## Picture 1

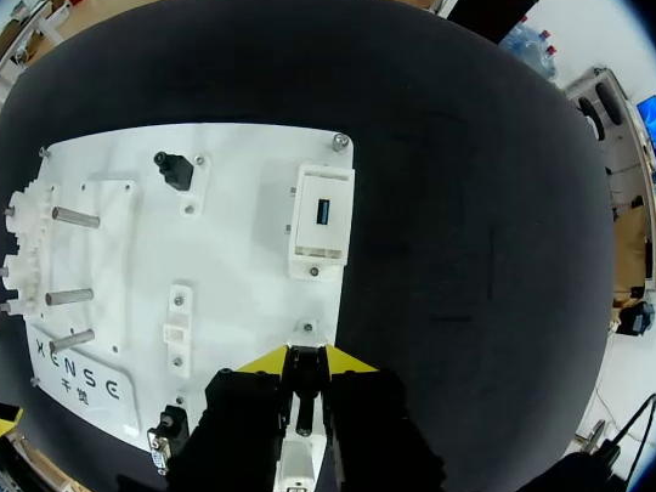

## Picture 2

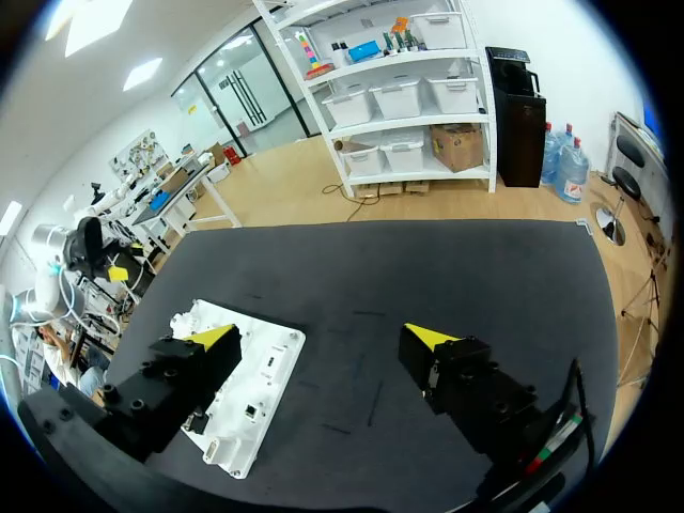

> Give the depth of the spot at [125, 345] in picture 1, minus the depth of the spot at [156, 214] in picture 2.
-1.200m
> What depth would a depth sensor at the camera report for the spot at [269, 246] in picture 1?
about 0.137m
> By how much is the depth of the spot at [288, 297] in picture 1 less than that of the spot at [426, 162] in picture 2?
1.282m
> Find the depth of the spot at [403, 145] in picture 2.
about 1.300m
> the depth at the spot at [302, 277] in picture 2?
about 0.381m
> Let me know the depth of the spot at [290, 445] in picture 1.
about 0.102m
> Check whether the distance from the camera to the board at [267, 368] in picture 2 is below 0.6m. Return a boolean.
true
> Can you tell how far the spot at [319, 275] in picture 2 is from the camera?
about 0.371m
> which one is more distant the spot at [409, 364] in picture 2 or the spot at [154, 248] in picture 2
the spot at [154, 248] in picture 2
